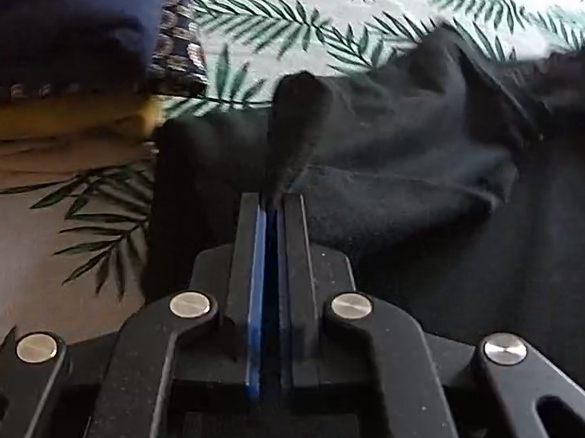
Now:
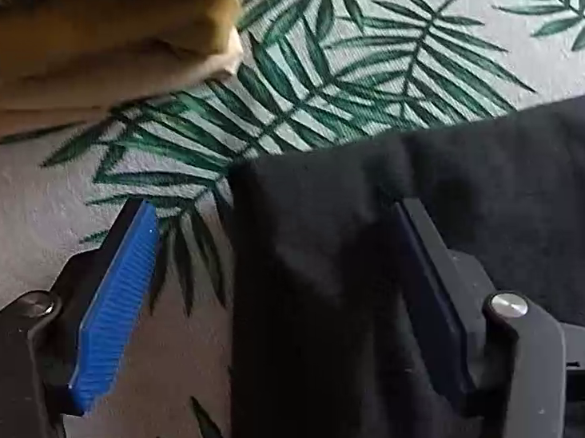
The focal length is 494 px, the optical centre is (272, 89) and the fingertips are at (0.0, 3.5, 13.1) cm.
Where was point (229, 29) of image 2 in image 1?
[153, 124]
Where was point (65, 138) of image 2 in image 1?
[48, 191]
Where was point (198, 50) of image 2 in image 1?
[133, 137]
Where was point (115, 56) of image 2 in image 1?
[78, 136]
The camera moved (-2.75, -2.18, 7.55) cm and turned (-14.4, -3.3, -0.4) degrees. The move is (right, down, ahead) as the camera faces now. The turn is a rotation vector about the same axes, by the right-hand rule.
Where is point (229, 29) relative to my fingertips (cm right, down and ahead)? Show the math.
In image 1: (153, 124)
Lens distortion: too large to triangulate
Depth by eye ≈ 13.8 cm
Right of the camera = (x − centre x) × depth / focal length = (229 − 272) × 13.8 / 494 = -1.2 cm
Down from the camera = (y − centre y) × depth / focal length = (29 − 89) × 13.8 / 494 = -1.7 cm
From the fingertips = (right, down, depth) − fingertips = (-1.2, -1.7, 13.8) − (0.0, 3.5, 13.1) = (-1.2, -5.2, 0.7) cm
Between the fingers? no
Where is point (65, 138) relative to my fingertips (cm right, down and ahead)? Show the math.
In image 1: (48, 191)
Lens distortion: too large to triangulate
Depth by eye ≈ 14.1 cm
Right of the camera ≈ -6.3 cm
Down from the camera ≈ 1.5 cm
From the fingertips = (right, down, depth) − fingertips = (-6.3, 1.5, 14.1) − (0.0, 3.5, 13.1) = (-6.3, -2.0, 1.0) cm
Between the fingers? no
